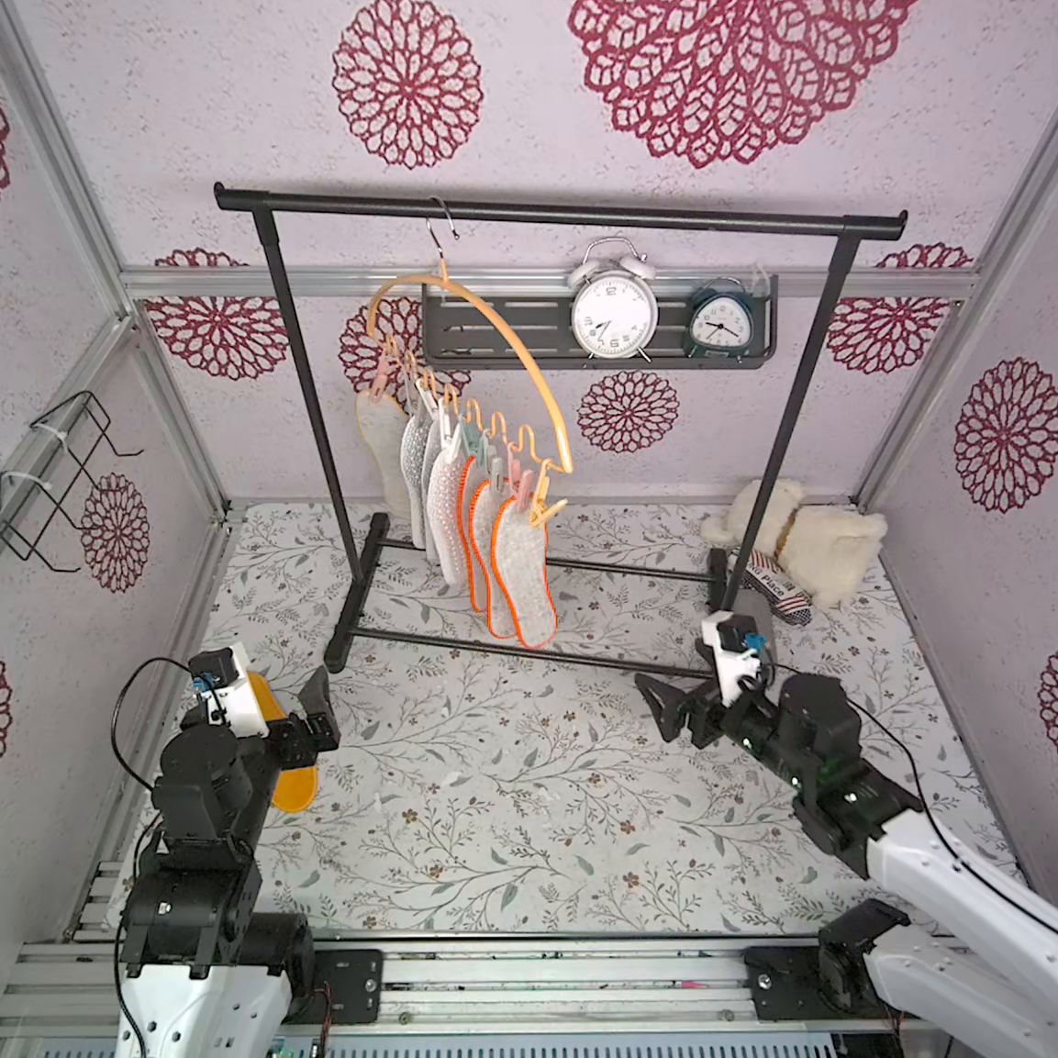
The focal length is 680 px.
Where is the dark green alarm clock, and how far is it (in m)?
(721, 322), 0.917 m
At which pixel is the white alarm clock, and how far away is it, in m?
(612, 315), 0.887 m
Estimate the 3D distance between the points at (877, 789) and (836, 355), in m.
0.720
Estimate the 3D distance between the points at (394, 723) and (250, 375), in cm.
58.8
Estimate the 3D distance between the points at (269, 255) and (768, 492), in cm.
61.6
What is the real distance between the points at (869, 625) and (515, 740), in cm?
59.3
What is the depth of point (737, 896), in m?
0.821
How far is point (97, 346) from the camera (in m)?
0.915
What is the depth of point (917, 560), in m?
1.129
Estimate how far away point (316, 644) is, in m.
1.048
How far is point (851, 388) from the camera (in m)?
1.112
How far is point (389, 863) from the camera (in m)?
0.846
